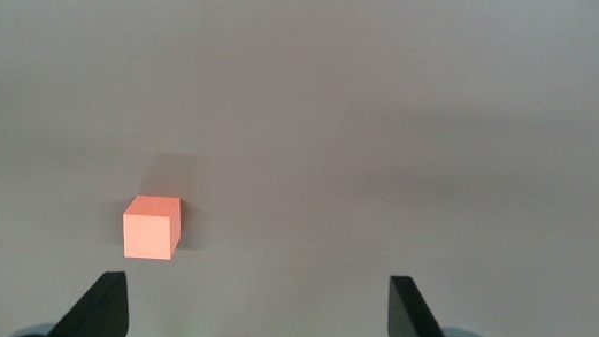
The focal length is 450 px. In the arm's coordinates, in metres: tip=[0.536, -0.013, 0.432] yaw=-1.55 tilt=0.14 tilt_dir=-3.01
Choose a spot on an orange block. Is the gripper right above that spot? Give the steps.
Orange block: at (152, 217)
Going straight down, the gripper lands at: (274, 83)
Offset right in the picture ≈ -0.158 m
Offset up in the picture ≈ -0.164 m
Picture right, in the arm's axes = (cos(yaw), sin(yaw)) = (cos(-1.55), sin(-1.55)) = (0.021, -1.000)
Picture up, in the arm's axes = (-sin(yaw), cos(yaw)) = (1.000, 0.021)
Move = offset right · picture right + offset up · picture up = -0.158 · (0.021, -1.000) + (-0.164) · (1.000, 0.021) = (-0.167, 0.155) m
New position = tip + move = (0.536, -0.013) + (-0.167, 0.155) = (0.369, 0.142) m
Length of the move = √((-0.167)² + 0.155²) = 0.228 m
Lined up (within 0.02 m)? 0.228 ≥ 0.02, so no
